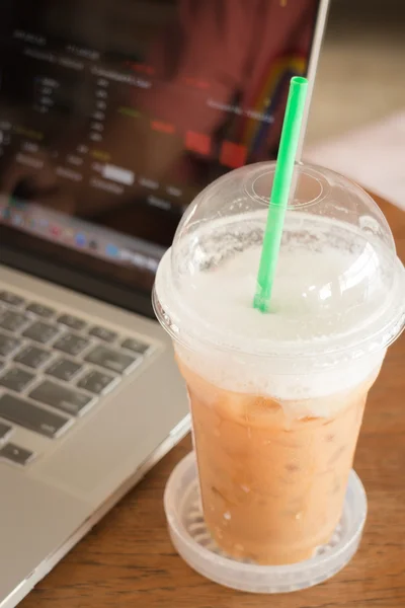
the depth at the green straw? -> About 46.8 centimeters from the camera.
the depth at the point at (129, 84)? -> About 65.2 centimeters from the camera.
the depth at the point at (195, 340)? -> About 47.9 centimeters from the camera.
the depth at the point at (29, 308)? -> About 68.0 centimeters from the camera.
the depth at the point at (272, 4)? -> About 57.2 centimeters from the camera.
